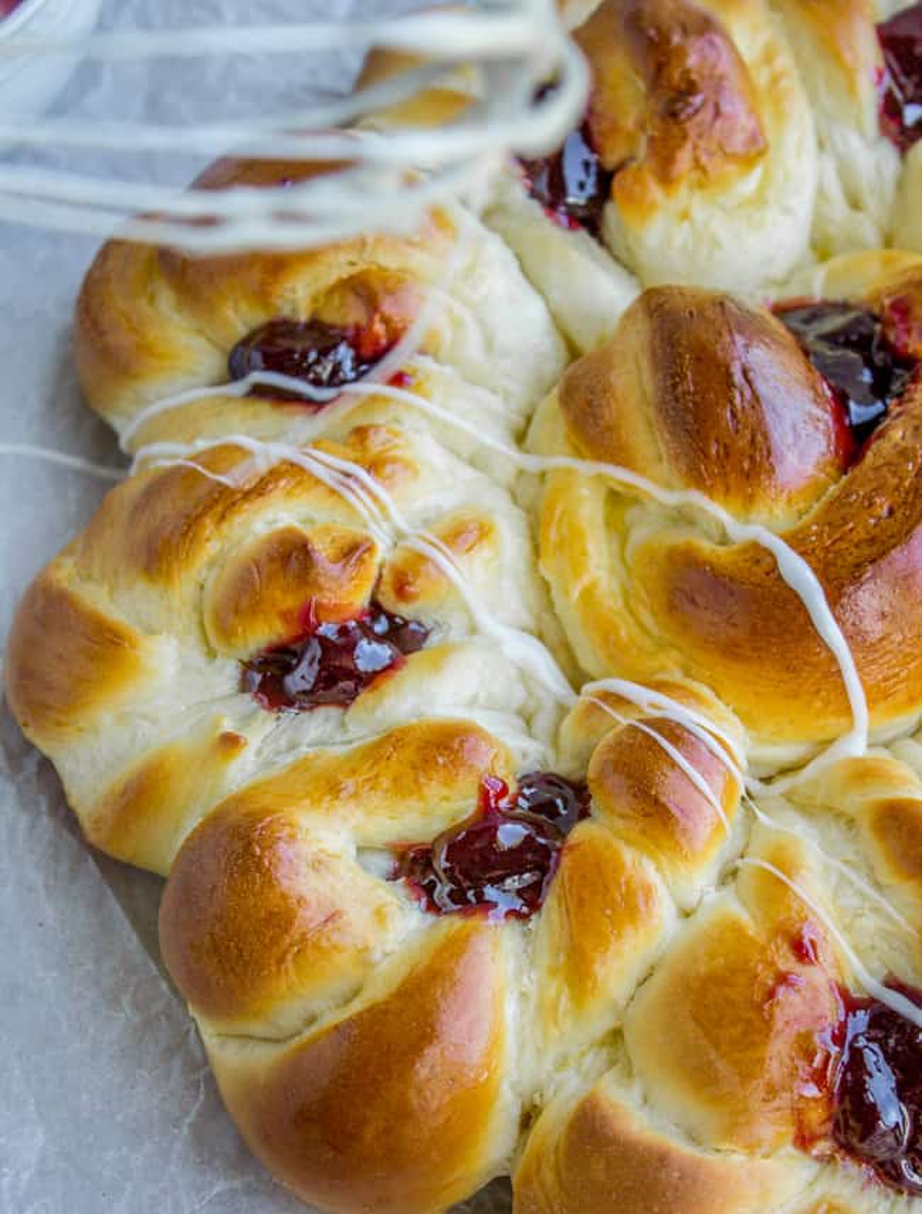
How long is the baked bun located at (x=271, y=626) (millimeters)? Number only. 86
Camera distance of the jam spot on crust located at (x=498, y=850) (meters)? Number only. 0.326
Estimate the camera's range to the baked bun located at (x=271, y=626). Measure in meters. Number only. 0.346
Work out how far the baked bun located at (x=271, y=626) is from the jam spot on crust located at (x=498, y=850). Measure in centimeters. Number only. 5.2
